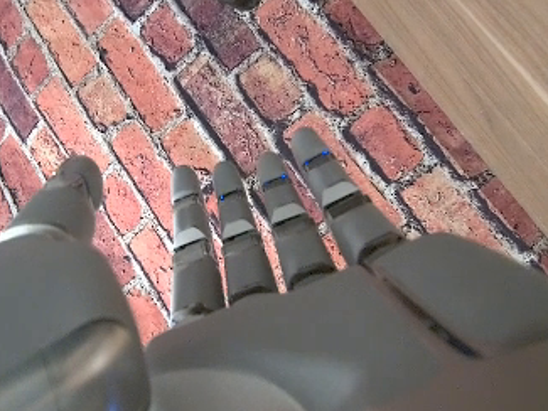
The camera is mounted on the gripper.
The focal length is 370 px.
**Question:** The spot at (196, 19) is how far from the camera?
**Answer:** 53.6cm

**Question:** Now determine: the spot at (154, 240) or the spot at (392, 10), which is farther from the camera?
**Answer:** The spot at (154, 240)

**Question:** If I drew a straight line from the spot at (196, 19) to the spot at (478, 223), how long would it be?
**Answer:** 44.3cm

